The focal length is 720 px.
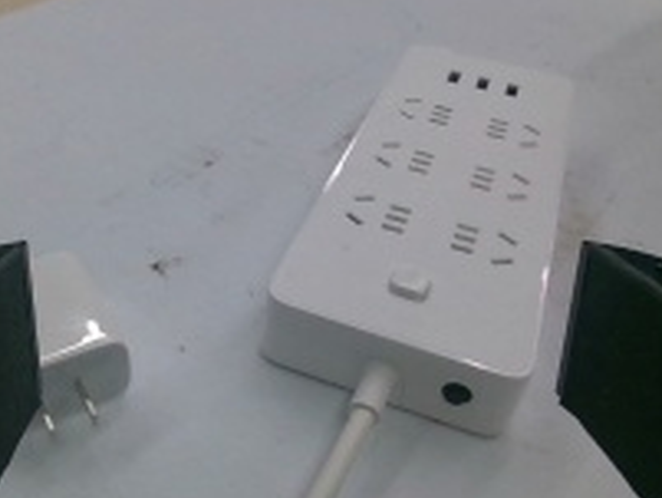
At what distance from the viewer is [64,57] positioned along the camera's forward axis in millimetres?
403

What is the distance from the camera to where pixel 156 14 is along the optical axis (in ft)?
1.508

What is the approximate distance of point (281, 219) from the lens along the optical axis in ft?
1.024

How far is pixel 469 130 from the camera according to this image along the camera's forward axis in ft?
1.076

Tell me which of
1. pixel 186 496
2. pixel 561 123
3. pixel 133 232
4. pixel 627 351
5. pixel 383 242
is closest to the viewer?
pixel 627 351

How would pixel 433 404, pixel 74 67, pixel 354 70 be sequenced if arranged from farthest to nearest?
pixel 354 70, pixel 74 67, pixel 433 404

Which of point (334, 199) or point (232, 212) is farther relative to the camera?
point (232, 212)

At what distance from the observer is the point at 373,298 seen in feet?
0.775

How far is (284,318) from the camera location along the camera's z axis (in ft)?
0.764

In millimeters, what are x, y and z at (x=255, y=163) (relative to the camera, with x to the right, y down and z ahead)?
(-37, -41, 342)

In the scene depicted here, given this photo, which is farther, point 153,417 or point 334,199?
point 334,199

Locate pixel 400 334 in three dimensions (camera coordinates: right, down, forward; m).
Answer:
(0.021, 0.027, 0.226)

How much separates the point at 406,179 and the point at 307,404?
10.3cm

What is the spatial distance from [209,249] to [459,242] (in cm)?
9.9

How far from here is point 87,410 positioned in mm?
211

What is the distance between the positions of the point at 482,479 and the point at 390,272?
0.072m

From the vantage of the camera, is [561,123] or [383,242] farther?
[561,123]

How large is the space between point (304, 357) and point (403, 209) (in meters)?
0.073

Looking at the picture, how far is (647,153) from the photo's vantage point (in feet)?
1.284

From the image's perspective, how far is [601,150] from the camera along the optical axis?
0.388 m

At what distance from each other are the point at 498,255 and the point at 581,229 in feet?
0.288

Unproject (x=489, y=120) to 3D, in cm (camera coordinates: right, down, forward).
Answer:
(7.0, -5.8, 33.7)
